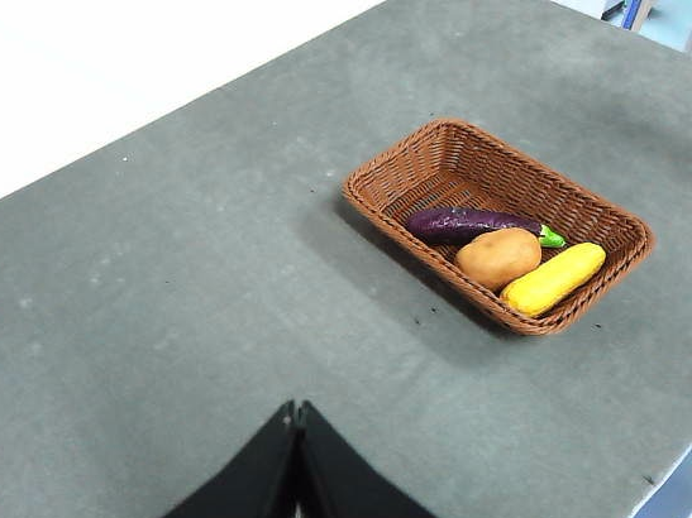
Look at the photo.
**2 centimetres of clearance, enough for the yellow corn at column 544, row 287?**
No

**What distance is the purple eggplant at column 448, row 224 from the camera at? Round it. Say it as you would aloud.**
Sixty-four centimetres

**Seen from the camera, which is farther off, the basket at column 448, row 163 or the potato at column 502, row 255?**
The basket

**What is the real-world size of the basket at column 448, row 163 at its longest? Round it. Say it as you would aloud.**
Twenty-nine centimetres

